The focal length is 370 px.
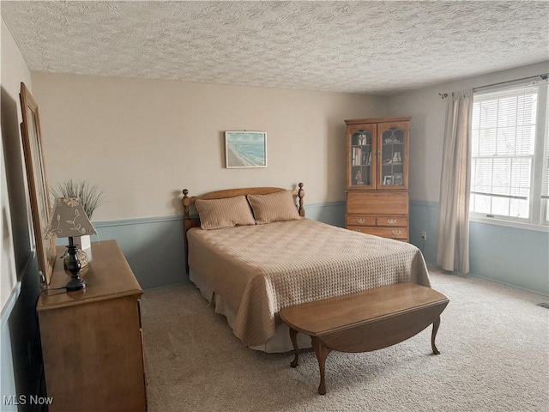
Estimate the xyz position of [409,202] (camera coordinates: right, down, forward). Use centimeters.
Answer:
(187, -4, 514)

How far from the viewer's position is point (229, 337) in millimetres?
2975

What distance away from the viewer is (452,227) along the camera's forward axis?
436cm

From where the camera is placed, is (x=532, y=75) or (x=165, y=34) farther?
(x=532, y=75)

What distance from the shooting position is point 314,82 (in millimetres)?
4398

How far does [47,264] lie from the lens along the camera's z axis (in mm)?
2148

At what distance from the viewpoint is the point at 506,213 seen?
401cm

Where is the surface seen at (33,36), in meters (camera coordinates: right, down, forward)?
(-1.66, -1.16, 2.55)

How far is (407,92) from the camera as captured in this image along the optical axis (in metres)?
5.05

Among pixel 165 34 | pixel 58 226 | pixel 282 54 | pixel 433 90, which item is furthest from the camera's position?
pixel 433 90

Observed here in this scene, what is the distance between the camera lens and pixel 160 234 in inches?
165

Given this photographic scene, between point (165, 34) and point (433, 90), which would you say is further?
point (433, 90)

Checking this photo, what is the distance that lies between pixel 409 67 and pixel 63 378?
3786 millimetres

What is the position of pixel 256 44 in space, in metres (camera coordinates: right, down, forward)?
(-0.14, -1.25, 2.86)

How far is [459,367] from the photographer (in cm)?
248

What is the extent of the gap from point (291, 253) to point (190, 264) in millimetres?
1594

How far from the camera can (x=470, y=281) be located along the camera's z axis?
4164 millimetres

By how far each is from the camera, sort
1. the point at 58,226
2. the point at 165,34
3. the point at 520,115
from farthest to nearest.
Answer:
1. the point at 520,115
2. the point at 165,34
3. the point at 58,226

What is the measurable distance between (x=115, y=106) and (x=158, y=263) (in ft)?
5.75

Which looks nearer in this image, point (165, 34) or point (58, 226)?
point (58, 226)

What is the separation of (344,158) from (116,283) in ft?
12.7

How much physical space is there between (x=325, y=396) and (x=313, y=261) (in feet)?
2.98

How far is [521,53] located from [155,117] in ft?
11.7
